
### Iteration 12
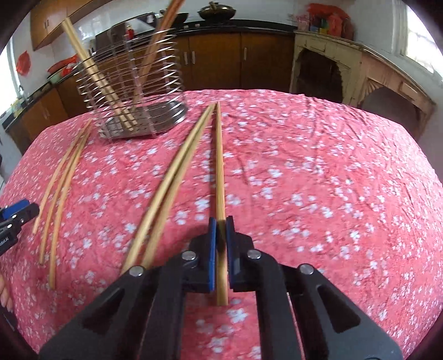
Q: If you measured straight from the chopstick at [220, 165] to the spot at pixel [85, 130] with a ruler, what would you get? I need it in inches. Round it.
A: ~11 inches.
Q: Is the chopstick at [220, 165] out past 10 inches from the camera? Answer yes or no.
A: No.
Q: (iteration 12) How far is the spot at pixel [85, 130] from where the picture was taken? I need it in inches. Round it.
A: ~10 inches.

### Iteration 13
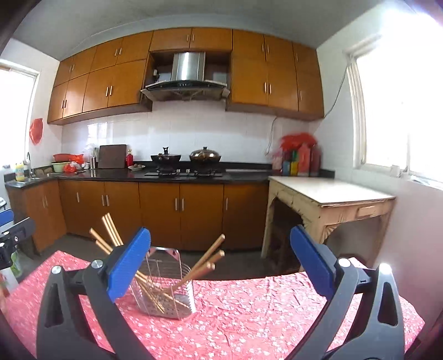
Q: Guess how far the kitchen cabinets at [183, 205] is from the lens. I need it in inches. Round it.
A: ~56 inches.
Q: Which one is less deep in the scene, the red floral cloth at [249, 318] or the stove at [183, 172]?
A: The red floral cloth.
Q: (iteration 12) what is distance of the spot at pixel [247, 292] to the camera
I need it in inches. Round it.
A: ~4 inches.
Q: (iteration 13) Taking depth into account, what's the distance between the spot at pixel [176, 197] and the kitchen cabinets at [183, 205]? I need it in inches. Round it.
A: ~4 inches.
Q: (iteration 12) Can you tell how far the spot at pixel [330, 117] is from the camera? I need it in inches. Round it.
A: ~9 inches.
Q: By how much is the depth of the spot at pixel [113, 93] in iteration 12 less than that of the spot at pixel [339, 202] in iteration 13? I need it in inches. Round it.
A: 20 inches.
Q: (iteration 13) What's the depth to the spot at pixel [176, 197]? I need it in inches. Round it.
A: ~56 inches.
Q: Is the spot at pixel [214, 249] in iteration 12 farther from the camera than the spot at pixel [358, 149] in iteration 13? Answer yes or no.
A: No.
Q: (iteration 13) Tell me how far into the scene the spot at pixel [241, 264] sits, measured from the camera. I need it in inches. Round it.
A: ~55 inches.
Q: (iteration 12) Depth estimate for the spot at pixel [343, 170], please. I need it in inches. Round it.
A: ~6 inches.
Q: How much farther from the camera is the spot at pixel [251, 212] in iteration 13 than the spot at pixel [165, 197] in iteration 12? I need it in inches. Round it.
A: 53 inches.
